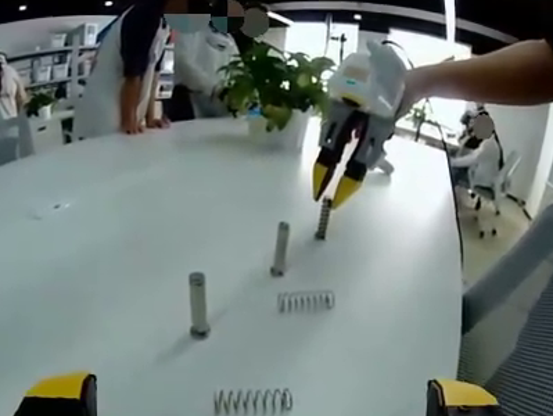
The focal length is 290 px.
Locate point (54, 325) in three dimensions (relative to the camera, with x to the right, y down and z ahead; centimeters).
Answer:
(-19.6, 9.6, 18.9)

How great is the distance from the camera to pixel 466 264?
203.4 centimetres

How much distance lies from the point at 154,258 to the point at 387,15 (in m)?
5.46

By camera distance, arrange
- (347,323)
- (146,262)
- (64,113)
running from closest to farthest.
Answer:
(347,323) < (146,262) < (64,113)

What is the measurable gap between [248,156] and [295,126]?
17.8cm

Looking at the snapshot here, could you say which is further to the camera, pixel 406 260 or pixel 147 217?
pixel 147 217

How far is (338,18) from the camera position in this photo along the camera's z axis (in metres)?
4.40

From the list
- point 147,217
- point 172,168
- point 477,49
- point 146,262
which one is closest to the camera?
point 146,262

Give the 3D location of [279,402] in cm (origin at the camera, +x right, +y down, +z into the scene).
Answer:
(0.3, 12.9, 16.4)

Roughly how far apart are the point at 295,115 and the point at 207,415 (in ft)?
2.55

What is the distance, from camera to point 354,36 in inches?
175.03

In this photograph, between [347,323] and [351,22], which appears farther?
[351,22]

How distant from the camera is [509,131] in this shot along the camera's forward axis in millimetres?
3576

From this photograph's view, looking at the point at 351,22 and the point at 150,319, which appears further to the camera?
the point at 351,22

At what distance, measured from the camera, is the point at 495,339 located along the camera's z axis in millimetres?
219

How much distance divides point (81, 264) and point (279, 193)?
13.53 inches

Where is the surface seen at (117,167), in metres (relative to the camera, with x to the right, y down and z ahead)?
(-0.365, -0.104, 0.606)

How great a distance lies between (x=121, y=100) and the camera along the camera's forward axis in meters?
0.96

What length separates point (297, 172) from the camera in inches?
25.78

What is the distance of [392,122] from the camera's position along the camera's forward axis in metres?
0.31

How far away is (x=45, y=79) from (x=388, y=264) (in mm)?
4781

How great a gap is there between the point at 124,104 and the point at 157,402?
1.08 meters

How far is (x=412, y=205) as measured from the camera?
55.3cm
